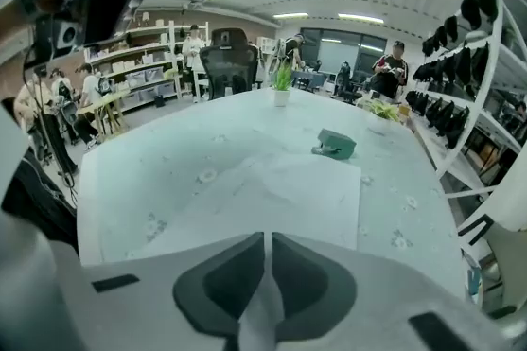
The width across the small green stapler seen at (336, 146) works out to 37 millimeters.
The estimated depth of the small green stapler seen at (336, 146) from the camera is 191 millimeters.
